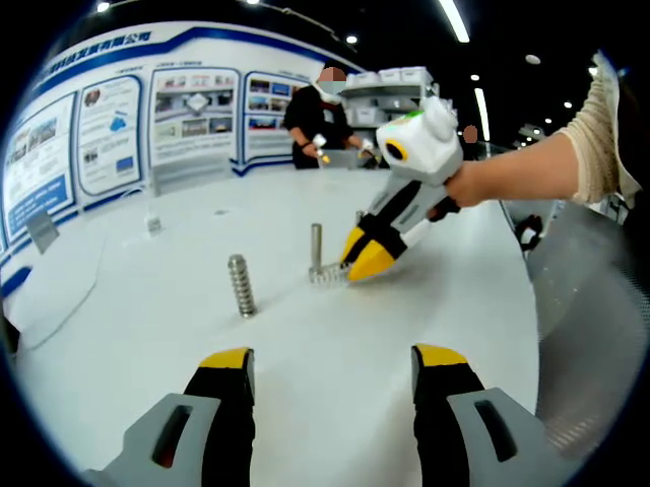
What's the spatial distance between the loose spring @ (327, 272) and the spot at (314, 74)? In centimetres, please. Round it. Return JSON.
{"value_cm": 306}
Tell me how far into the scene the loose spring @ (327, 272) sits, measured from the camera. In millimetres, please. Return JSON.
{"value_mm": 250}
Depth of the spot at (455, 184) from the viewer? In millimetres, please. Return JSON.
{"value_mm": 188}
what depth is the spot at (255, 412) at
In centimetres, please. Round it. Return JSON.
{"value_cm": 10}
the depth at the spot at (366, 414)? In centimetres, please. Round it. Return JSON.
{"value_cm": 10}
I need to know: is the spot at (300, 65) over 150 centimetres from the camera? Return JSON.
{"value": true}
